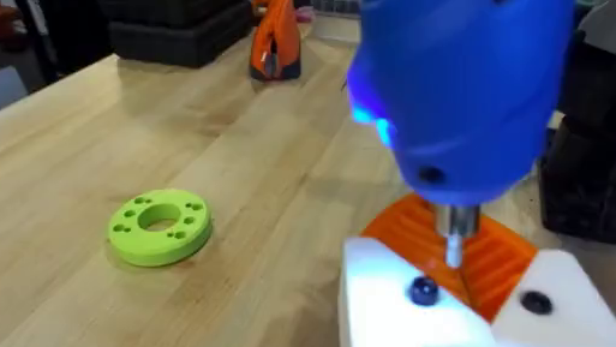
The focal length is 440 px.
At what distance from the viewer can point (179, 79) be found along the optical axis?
70.3cm

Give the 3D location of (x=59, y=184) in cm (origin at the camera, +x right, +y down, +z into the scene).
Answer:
(-26.5, 1.2, 47.8)

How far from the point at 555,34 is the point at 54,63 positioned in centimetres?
278.3

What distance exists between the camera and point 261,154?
1.724ft

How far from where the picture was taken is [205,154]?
0.526m

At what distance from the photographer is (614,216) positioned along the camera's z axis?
41.6 centimetres

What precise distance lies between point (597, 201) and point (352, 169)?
25.2 centimetres

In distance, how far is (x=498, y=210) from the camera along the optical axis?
43.6 cm

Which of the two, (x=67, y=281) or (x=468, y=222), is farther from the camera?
(x=67, y=281)

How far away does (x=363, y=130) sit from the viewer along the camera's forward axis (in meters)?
0.571

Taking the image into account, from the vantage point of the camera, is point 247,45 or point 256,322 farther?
point 247,45

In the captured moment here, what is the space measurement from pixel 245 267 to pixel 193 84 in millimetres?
396

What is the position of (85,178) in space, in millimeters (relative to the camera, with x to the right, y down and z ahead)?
(-241, 6, 486)

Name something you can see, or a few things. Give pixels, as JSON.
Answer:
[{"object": "dark screw", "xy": [425, 292]}, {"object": "white holder", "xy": [471, 336]}]

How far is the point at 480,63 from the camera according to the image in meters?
0.085

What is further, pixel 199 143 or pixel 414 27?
pixel 199 143

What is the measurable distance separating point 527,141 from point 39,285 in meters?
0.392

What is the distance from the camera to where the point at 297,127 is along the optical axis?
0.577m
